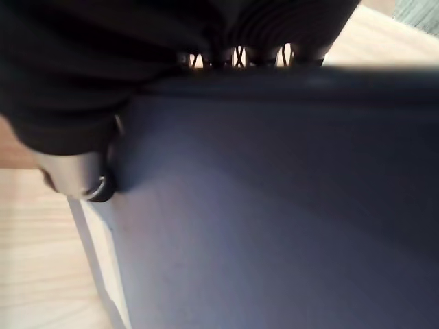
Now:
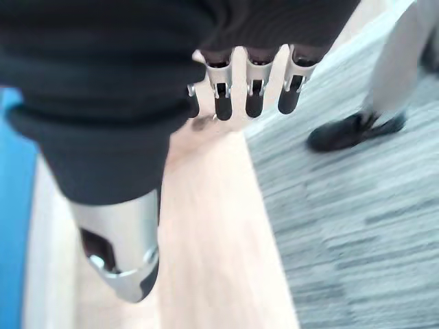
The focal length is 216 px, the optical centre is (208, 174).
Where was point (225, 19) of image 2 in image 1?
on the gripper
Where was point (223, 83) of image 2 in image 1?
moved
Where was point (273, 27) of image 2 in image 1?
on the gripper
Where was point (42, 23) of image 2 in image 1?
on the gripper
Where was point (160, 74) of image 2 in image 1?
on the gripper
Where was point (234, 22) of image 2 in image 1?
on the gripper
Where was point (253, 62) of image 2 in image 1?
moved
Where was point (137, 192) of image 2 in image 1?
on the gripper
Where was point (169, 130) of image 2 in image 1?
on the gripper
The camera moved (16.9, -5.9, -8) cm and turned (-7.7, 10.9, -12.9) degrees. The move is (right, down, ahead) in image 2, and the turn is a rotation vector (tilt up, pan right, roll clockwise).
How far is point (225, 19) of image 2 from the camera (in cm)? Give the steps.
Same point in image 1: it moves with the camera, so can't triangulate
Depth ≈ 5.9 cm
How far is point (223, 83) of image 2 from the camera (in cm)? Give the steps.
Same point in image 1: it moved, so can't triangulate
Depth ≈ 15.6 cm
